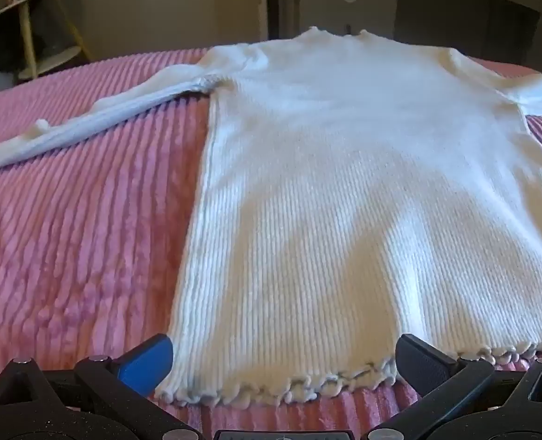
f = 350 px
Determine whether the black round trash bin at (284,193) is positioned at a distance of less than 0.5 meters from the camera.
not in the image
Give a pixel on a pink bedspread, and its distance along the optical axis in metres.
(63,243), 0.221 meters
